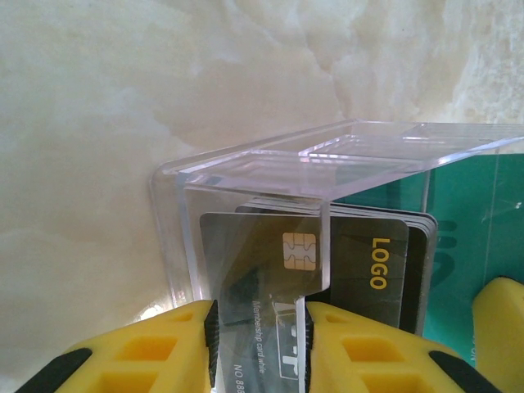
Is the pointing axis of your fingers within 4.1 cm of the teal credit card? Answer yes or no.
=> No.
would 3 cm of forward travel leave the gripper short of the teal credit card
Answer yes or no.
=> No.
